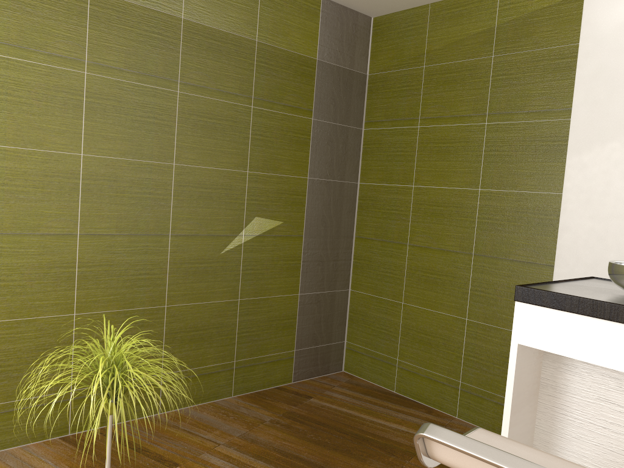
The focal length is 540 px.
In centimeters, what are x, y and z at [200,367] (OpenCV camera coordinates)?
(-70, 84, 341)

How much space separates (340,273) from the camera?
13.7 feet

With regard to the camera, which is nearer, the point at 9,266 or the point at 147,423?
the point at 9,266

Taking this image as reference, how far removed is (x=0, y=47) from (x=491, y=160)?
8.96 feet

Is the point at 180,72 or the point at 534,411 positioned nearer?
the point at 534,411

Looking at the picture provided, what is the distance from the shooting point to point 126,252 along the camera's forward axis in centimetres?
300

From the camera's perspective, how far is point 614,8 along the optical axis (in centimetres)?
285

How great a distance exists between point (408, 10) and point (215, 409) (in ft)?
9.93

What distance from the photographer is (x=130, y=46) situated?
289cm

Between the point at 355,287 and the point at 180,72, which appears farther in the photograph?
the point at 355,287

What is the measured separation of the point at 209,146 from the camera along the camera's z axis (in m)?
3.28

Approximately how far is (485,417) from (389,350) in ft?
2.73

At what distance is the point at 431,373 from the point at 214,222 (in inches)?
70.1

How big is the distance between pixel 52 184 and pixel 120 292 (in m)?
0.69

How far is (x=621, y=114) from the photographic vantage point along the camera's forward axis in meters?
2.82

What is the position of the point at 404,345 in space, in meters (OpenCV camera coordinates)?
(0.66, 0.79, 3.86)

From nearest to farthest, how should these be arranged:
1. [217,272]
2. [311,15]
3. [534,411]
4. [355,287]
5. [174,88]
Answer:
1. [534,411]
2. [174,88]
3. [217,272]
4. [311,15]
5. [355,287]

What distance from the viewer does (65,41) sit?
2.68 meters

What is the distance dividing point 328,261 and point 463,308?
1060 millimetres

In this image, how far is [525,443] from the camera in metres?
1.95

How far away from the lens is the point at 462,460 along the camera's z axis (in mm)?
1287

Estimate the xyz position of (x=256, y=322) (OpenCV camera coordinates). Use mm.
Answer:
(-378, 597, 3664)

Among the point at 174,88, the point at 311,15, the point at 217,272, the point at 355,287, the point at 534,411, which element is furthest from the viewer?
the point at 355,287
